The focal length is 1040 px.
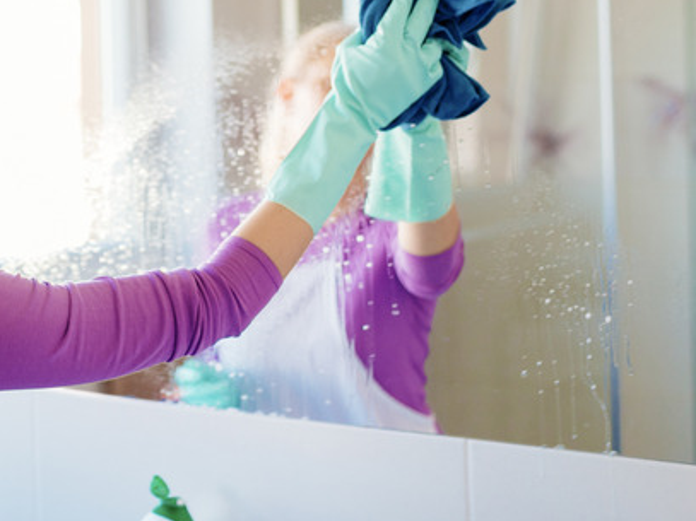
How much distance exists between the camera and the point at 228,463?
1.25 meters

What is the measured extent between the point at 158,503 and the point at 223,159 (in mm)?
433

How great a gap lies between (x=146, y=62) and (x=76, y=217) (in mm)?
229

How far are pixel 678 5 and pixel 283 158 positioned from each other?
439 mm

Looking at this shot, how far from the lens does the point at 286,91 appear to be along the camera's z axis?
1159mm

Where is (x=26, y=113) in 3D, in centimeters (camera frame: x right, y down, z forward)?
(-43, -20, 135)

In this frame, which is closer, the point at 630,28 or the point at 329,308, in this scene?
the point at 630,28

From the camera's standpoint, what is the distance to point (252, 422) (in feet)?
4.04

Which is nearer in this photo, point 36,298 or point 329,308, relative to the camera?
point 36,298

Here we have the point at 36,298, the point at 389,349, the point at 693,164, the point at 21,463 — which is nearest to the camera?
the point at 36,298

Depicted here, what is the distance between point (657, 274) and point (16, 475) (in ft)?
3.01

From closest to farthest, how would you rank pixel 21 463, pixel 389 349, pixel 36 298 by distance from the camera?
1. pixel 36 298
2. pixel 389 349
3. pixel 21 463

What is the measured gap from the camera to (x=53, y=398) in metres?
1.39

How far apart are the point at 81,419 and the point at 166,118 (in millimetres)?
422

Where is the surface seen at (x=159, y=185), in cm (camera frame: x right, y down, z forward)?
(-23, -9, 127)

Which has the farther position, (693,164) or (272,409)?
(272,409)

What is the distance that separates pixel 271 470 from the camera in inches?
48.1

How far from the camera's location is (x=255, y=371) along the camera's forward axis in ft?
4.05

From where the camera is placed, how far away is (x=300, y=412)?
47.5 inches

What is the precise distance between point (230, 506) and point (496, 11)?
65 cm

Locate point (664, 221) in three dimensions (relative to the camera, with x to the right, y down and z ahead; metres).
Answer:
(0.29, -0.04, 0.99)

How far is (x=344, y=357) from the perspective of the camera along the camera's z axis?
1169 millimetres

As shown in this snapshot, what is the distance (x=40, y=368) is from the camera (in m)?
0.81
